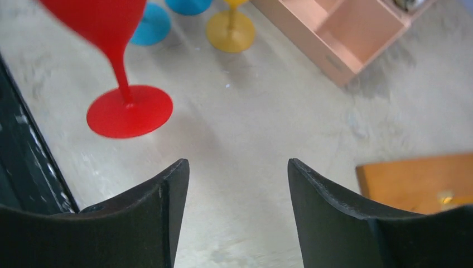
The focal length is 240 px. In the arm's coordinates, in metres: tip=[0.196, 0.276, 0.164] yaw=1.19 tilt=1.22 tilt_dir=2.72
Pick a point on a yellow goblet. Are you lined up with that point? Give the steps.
Yellow goblet: pixel (230, 27)
Where the gripper would land if it went straight down: (223, 190)
Offset right in the picture: about 0.003 m
Offset up in the picture: about 0.237 m
Picture right, in the arm's axes = (cos(yaw), sin(yaw)) = (cos(1.19), sin(1.19)) = (0.372, 0.928)
Picture up, in the arm's axes = (-sin(yaw), cos(yaw)) = (-0.928, 0.372)
Move = offset right * picture right + offset up * picture up = 0.003 * (0.372, 0.928) + 0.237 * (-0.928, 0.372) = (-0.219, 0.091) m
New position = tip + move = (0.196, 0.276) + (-0.219, 0.091) = (-0.023, 0.367) m
Distance to move = sqrt((-0.219)^2 + 0.091^2) = 0.237 m
Lined up (within 0.02 m)? 0.237 >= 0.02, so no
